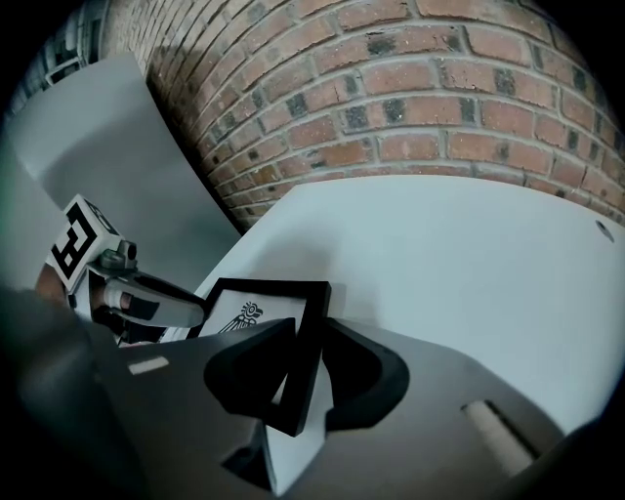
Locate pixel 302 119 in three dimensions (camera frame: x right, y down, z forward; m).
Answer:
(-0.020, -0.255, 0.238)

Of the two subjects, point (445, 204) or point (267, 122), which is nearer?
point (445, 204)

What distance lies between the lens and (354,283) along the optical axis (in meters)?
0.13

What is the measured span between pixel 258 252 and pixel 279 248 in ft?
0.12

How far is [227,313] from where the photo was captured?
13.9cm

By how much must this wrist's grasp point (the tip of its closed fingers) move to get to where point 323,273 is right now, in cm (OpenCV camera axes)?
(1.9, -2.6, 4.2)

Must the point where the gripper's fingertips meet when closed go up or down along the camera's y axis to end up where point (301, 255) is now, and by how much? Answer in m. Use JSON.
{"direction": "up", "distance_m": 0.044}

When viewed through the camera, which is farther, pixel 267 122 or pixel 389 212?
pixel 267 122

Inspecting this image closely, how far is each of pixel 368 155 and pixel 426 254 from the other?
0.22 metres

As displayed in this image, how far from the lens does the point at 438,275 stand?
103 mm

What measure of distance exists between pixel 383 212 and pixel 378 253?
0.237 feet

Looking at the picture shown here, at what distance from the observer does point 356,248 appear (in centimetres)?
15.7

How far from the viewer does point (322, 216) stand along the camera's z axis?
0.22 metres

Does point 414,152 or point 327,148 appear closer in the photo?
point 414,152

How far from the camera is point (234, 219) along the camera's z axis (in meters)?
0.67

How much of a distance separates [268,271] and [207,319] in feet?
0.32

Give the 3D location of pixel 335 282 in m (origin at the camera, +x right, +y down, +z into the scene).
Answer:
(0.022, 0.033, 0.138)

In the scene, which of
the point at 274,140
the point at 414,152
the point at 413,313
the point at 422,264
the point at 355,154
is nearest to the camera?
the point at 413,313

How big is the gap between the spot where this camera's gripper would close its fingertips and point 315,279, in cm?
4.7

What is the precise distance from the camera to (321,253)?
170 mm

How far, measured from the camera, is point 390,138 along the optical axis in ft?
0.67

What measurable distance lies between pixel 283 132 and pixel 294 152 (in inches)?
2.04

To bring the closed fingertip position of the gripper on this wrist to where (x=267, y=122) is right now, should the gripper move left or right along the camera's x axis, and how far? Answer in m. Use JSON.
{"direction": "left", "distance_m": 0.094}

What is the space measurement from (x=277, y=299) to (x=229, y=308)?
60 mm

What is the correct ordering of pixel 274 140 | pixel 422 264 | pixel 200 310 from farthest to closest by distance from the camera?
pixel 274 140, pixel 200 310, pixel 422 264

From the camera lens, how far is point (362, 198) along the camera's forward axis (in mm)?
222

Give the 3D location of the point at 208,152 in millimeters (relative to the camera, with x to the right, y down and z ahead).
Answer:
(-363, -333, 400)
